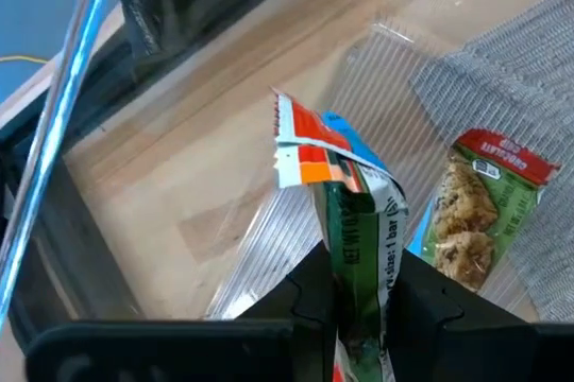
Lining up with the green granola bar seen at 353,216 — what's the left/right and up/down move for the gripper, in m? Left 0.005 m, then up 0.028 m.
